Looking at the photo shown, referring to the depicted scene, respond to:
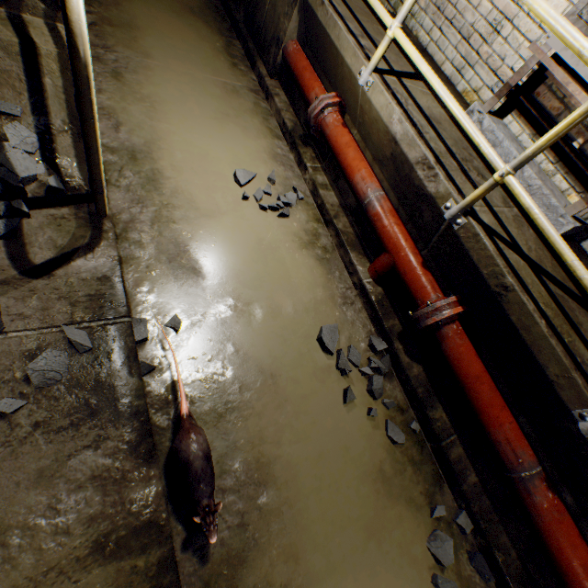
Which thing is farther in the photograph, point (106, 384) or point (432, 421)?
point (432, 421)

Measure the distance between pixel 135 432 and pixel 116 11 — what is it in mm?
3747

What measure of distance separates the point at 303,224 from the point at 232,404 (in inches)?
62.3

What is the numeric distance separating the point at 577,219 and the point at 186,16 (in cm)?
432

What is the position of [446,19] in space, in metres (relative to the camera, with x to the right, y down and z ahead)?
(1.52, -2.73, 2.93)

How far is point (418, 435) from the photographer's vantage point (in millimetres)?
2066

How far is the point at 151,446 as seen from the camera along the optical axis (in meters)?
1.29

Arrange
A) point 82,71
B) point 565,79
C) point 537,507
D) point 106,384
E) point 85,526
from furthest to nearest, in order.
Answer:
point 565,79
point 537,507
point 106,384
point 85,526
point 82,71

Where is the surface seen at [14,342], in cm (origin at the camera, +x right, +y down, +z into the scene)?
(-117, 20, 123)

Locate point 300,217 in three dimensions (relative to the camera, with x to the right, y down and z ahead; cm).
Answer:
(6, -67, 258)

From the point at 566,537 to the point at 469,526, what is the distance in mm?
480

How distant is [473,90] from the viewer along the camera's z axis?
9.24 ft

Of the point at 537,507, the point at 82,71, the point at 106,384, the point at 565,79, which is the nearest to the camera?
the point at 82,71

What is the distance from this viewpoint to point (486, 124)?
2.50m

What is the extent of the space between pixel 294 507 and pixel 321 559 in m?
0.26

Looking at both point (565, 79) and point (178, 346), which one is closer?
point (178, 346)

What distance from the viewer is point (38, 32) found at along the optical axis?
1.61 meters

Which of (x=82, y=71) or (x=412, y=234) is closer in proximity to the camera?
(x=82, y=71)

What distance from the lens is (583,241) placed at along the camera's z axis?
2320mm

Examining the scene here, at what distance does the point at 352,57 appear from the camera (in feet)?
7.36

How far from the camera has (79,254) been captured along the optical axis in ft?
4.98

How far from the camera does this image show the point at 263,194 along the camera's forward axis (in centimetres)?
242

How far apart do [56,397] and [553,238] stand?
2.30 m
